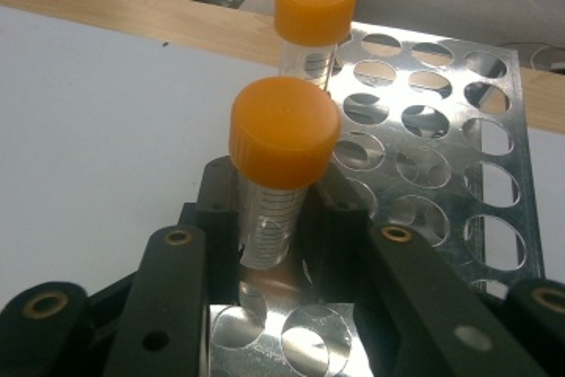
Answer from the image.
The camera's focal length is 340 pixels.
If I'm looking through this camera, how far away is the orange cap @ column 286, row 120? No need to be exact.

5 centimetres

